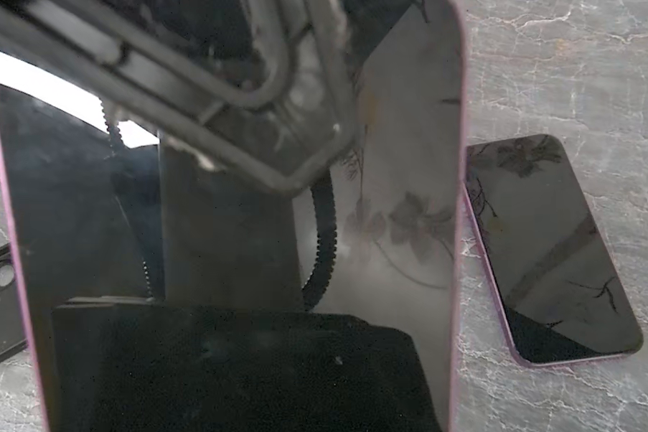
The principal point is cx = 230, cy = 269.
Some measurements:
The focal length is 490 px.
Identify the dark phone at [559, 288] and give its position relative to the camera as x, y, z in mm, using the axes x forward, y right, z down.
(292, 183, 16)
